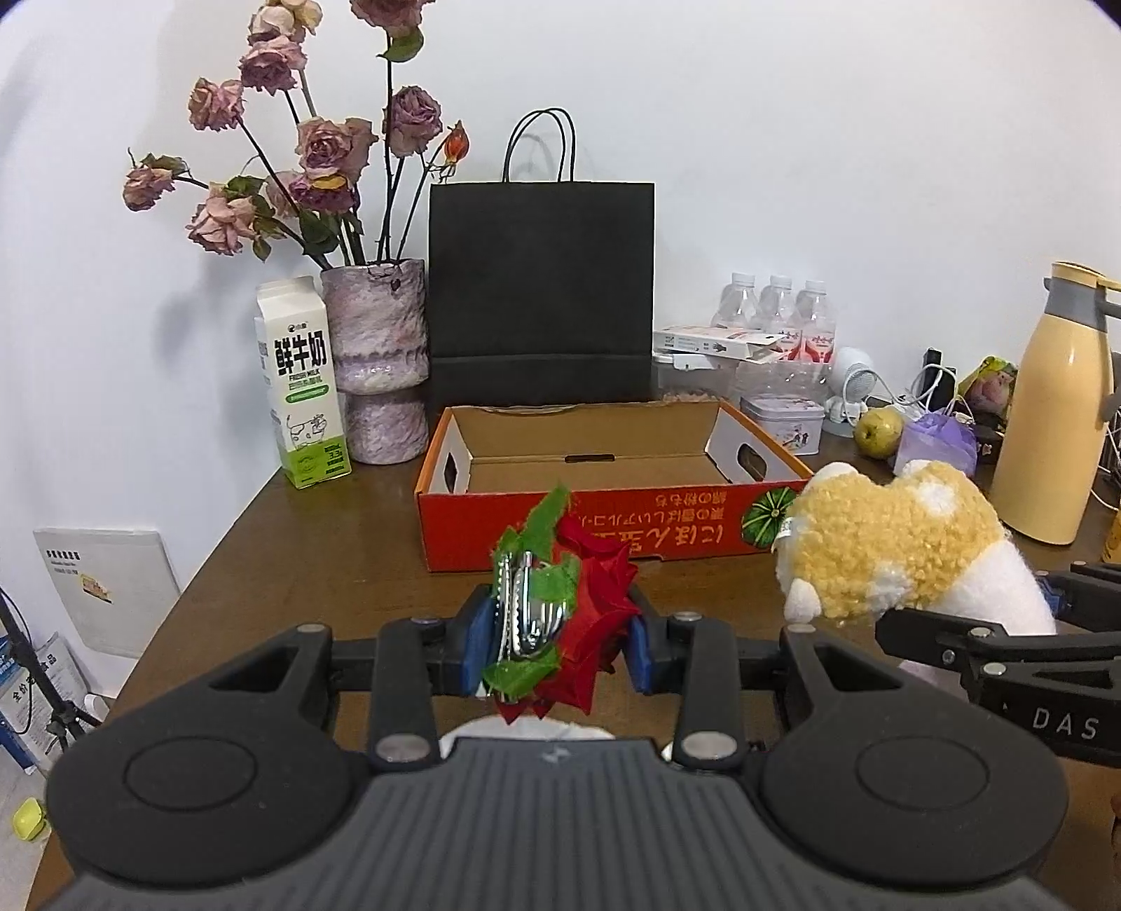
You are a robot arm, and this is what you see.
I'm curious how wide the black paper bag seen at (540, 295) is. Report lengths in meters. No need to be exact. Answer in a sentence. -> Side to side, the width of the black paper bag seen at (540, 295) is about 0.25 m.
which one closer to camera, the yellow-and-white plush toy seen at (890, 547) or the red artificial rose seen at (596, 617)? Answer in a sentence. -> Of the yellow-and-white plush toy seen at (890, 547) and the red artificial rose seen at (596, 617), the shallower in depth is the red artificial rose.
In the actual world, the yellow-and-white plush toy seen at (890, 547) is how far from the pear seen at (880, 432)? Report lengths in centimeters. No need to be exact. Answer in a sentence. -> Between the yellow-and-white plush toy seen at (890, 547) and the pear seen at (880, 432), the distance is 55 cm.
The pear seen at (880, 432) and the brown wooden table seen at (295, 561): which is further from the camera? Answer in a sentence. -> Of the pear seen at (880, 432) and the brown wooden table seen at (295, 561), the camera is farther from the pear.
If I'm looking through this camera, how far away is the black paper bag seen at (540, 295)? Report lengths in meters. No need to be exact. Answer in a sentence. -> The black paper bag seen at (540, 295) sits 0.56 m from the camera.
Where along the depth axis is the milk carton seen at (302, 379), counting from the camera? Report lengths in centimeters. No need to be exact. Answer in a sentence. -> The distance between the lens and the milk carton seen at (302, 379) is 52 cm.
